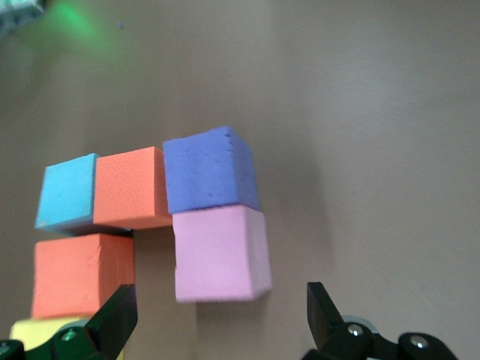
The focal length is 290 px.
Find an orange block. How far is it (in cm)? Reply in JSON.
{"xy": [130, 190], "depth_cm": 24.2}
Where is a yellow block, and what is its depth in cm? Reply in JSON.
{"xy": [32, 331], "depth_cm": 22.6}
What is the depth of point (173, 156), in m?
0.239
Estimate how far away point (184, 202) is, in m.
0.227
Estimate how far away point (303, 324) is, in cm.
23.2
